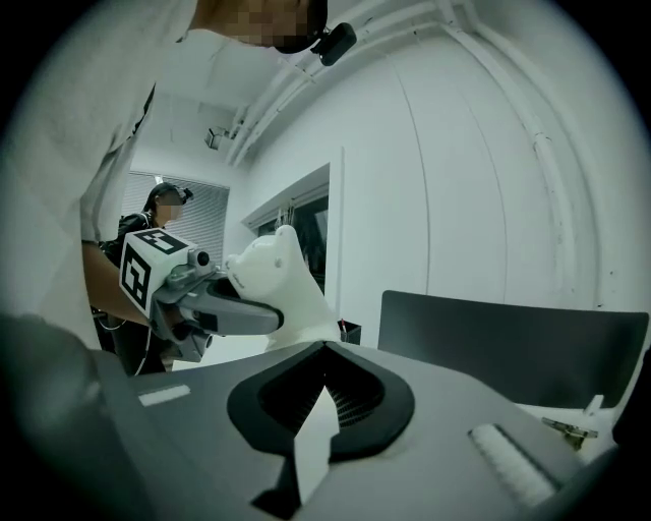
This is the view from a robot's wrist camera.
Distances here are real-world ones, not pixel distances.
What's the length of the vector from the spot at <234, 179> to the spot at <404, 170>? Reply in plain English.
They're about 2.439 m apart.
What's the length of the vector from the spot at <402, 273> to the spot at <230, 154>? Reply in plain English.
They're about 2.621 m apart.
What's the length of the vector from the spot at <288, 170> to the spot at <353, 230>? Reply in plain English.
They're about 0.979 m apart.
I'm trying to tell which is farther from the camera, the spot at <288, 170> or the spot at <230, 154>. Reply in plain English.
The spot at <230, 154> is deeper.
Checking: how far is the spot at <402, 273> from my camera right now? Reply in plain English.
Approximately 0.613 m.
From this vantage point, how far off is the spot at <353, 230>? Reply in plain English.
Depth: 0.790 m.
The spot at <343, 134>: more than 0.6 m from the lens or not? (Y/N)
Y
